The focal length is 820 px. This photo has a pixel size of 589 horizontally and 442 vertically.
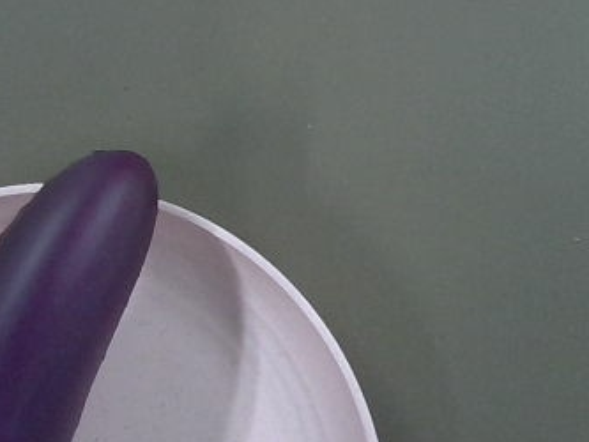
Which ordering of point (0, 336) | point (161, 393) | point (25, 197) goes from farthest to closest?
point (161, 393)
point (25, 197)
point (0, 336)

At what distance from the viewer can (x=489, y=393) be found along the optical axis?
0.276m

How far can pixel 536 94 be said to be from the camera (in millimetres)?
286

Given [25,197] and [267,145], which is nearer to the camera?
[25,197]

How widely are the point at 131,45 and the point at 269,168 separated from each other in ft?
0.215

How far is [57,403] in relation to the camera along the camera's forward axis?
8.48 inches

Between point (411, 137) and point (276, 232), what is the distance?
0.057 m

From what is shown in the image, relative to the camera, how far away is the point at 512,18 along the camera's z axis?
0.288 metres

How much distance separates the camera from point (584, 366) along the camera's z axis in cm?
27.7

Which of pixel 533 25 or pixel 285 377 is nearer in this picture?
pixel 285 377

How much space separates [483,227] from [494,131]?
0.034m

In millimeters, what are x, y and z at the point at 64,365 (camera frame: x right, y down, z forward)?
(-59, 37, 215)

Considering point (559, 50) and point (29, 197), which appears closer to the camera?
point (29, 197)

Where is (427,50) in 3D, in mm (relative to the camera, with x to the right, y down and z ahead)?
(47, -60, 286)

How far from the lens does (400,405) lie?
275mm

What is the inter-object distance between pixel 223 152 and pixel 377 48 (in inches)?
2.58

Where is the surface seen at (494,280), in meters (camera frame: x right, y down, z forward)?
(0.067, 0.020, 0.279)

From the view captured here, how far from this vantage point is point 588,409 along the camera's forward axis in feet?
0.906

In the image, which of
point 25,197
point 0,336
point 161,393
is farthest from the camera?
point 161,393

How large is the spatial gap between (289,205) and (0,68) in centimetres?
11.1

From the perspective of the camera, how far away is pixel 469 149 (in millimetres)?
283

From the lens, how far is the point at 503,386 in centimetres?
27.6

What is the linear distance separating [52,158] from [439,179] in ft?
0.436
